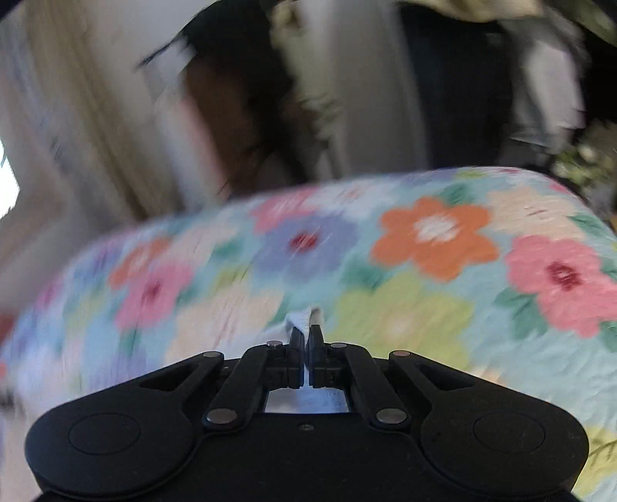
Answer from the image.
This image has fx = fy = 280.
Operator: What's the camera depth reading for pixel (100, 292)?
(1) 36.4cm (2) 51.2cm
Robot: 2
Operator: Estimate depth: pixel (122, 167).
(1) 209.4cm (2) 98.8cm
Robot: 2
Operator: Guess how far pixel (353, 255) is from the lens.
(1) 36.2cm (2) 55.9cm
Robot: 1
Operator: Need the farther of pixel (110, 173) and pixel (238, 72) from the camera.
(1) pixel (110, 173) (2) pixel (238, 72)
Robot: 1
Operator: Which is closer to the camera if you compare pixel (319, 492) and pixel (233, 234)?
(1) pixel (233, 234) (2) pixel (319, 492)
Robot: 2
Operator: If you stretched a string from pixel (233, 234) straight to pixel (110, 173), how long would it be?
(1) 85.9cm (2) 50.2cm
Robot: 1
